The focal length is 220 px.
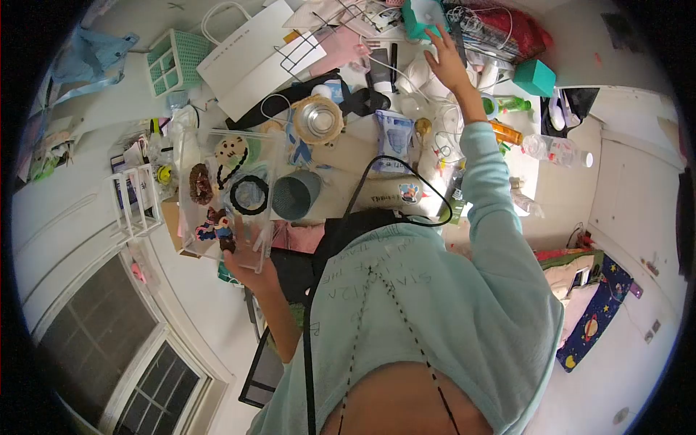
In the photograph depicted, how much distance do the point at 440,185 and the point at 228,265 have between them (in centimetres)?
48.0

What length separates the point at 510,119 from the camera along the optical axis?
1.347 feet

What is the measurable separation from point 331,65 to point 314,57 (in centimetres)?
4.4

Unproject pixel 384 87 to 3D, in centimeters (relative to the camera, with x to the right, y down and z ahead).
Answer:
(6.8, -29.6, 41.6)

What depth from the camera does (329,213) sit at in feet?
1.825

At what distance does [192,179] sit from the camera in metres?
0.275

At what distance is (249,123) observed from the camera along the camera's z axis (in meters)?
0.468

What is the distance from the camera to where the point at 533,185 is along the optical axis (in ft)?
1.538

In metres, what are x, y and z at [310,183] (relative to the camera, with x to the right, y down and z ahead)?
(-0.102, -0.096, 0.528)

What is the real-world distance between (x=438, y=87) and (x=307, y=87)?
11.88 inches

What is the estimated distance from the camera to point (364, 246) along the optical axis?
0.401 metres

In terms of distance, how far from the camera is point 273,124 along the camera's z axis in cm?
47.5

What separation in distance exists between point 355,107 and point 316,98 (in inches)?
5.03

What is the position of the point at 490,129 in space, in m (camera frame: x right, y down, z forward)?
(0.225, -0.154, 0.290)

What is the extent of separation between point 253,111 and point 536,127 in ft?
2.414

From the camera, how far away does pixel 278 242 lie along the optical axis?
131.6 centimetres

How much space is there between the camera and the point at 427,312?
0.198 metres

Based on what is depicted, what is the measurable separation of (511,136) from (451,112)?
0.177m
